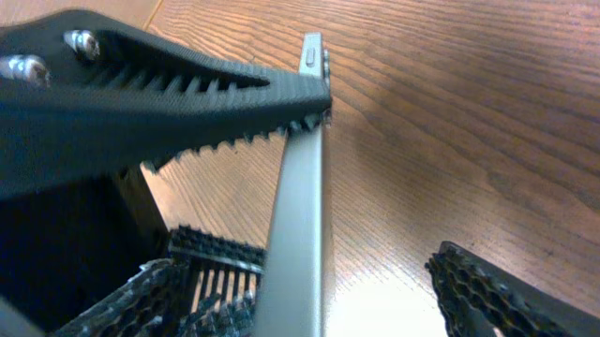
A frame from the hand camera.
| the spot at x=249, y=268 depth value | 130 millimeters |
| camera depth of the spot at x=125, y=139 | 53 millimeters |
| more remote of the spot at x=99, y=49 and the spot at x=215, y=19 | The spot at x=215, y=19 |
